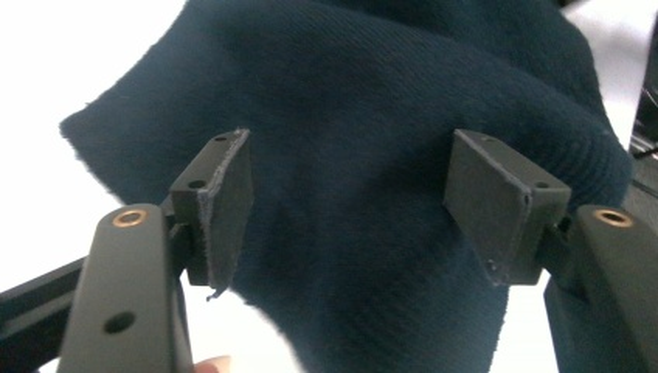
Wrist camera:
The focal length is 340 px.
Compared with the surface at (343, 314), the surface at (101, 179) is farther from the lens by 3.4 centimeters.
The distance of the surface at (585, 288) from the surface at (86, 69) is about 22.0 centimeters.
From the viewpoint of this photo, the surface at (585, 288) is 6.2 centimeters away.
Of the surface at (86, 69) and the surface at (255, 345), the one in front from the camera's view is the surface at (255, 345).
The 3D distance between the surface at (343, 314) and the surface at (101, 179) comes to 11.3 centimeters.
The estimated distance from the surface at (180, 235) to the surface at (255, 345) is 7.8 centimeters.
For the surface at (232, 302) versus the surface at (180, 235), closer to the camera is the surface at (180, 235).
